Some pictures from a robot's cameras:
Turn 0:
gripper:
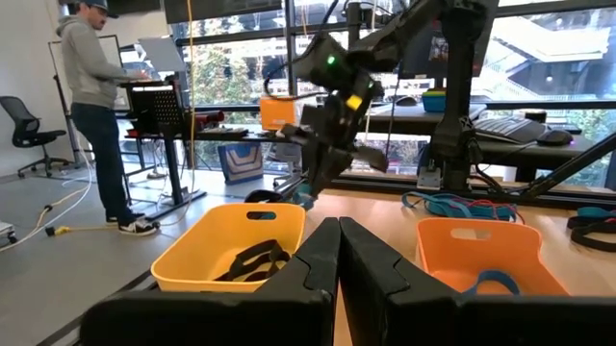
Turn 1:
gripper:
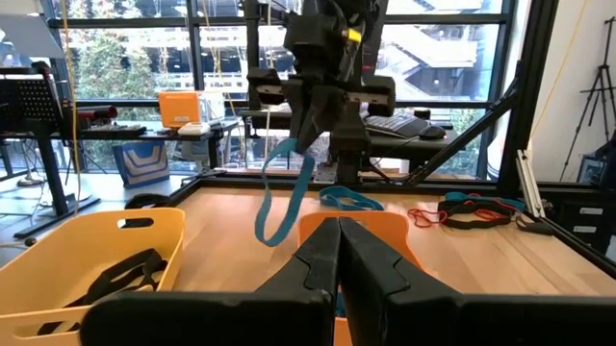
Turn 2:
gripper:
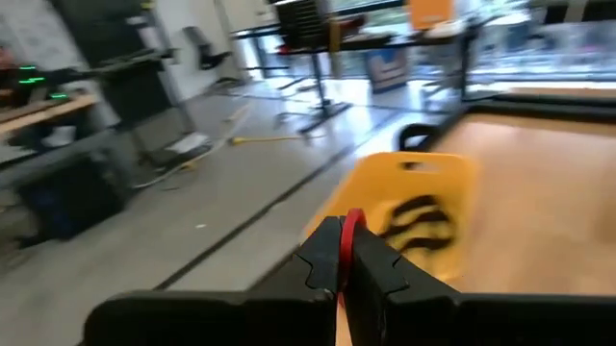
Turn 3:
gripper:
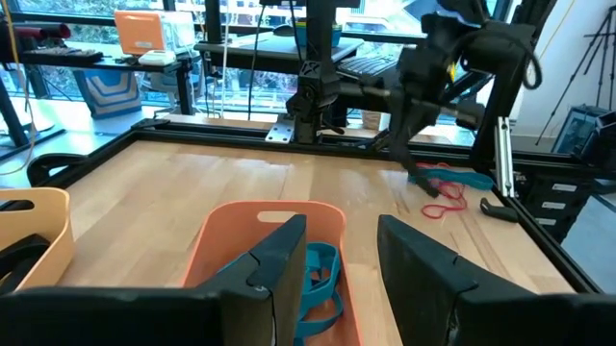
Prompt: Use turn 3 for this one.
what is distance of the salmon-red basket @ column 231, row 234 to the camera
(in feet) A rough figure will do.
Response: approx. 1 foot

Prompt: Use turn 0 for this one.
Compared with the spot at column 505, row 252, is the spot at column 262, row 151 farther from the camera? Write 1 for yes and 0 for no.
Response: 1

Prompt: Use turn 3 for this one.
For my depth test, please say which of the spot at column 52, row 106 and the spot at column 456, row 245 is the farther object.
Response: the spot at column 52, row 106

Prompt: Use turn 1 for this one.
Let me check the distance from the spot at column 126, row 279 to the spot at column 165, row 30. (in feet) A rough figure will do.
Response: approx. 11 feet

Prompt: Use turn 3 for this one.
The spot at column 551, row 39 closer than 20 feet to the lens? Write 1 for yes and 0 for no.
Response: 1

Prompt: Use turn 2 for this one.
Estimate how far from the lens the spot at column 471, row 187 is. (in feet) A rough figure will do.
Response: approx. 1 foot

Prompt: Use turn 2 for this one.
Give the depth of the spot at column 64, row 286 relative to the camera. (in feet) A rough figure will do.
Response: approx. 6 feet

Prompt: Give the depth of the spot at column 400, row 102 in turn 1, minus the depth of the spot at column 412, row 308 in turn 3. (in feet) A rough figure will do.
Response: 11 feet

